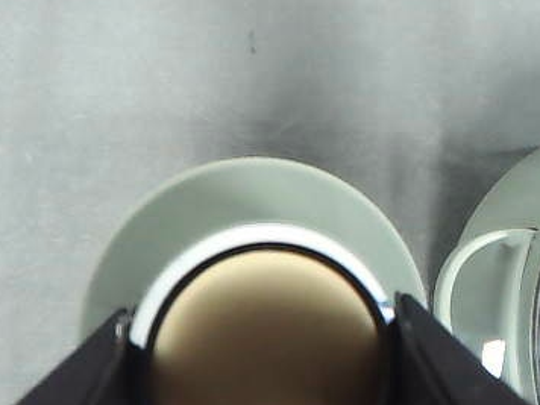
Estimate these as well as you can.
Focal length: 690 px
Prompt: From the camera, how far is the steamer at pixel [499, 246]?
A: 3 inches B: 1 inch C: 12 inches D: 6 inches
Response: C

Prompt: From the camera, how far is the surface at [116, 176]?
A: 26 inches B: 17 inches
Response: B

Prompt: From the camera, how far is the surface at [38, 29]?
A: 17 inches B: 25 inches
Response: A

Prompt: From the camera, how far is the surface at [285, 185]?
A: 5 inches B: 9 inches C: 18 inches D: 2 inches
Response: A

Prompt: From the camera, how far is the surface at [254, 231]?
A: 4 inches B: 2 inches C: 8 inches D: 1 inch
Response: A

